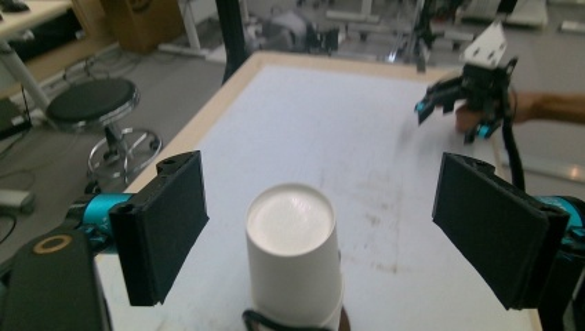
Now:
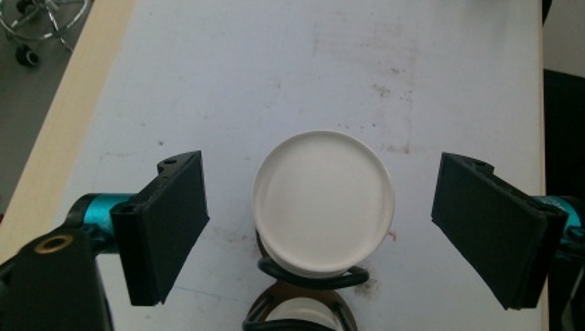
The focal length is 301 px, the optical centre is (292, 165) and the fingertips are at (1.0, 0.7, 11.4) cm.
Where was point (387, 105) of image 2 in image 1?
[377, 231]
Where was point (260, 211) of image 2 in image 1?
[248, 231]
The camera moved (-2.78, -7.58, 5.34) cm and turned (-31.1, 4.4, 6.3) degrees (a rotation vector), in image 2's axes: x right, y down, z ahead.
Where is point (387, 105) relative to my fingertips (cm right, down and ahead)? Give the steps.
In image 1: (377, 231)
Lens distortion: small
Corrected for the turn = (377, 231) rotated by (31.1, -4.4, -6.3) degrees = (352, 55)
Disparity in y = 55 − 105 = -50 px
Pixels from centre = 55 − 165 = -110 px
Depth = (focal length × move down − pixels from centre × move ahead) / disparity = (301 × (-7.58) − (-110) × 5.34) / (-50) = (-2281.58 − (-587.4)) / (-50) = -1694.18 / (-50) = 33.9 cm
Right of the camera = (x − centre x) × depth / focal length = (387 − 292) × 33.9 / 301 = 10.7 cm
Down from the camera = (y − centre y) × depth / focal length = (105 − 165) × 33.9 / 301 = -6.8 cm
From the fingertips = (right, down, depth) − fingertips = (10.7, -6.8, 33.9) − (1.0, 0.7, 11.4) = (9.7, -7.5, 22.5) cm
If I closed now, would that point be between the fingertips? no
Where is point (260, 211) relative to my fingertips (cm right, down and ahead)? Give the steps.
In image 1: (248, 231)
Lens distortion: small
Corrected for the turn = (248, 231) rotated by (31.1, -4.4, -6.3) degrees = (220, 69)
Disparity in y = 69 − 211 = -142 px
Pixels from centre = 69 − 165 = -96 px
Depth = (focal length × move down − pixels from centre × move ahead) / disparity = (301 × (-7.58) − (-96) × 5.34) / (-142) = (-2281.58 − (-512.64)) / (-142) = -1768.94 / (-142) = 12.5 cm
Right of the camera = (x − centre x) × depth / focal length = (260 − 292) × 12.5 / 301 = -1.3 cm
Down from the camera = (y − centre y) × depth / focal length = (211 − 165) × 12.5 / 301 = 1.9 cm
From the fingertips = (right, down, depth) − fingertips = (-1.3, 1.9, 12.5) − (1.0, 0.7, 11.4) = (-2.3, 1.2, 1.1) cm
If I closed now, would that point be between the fingertips? maybe
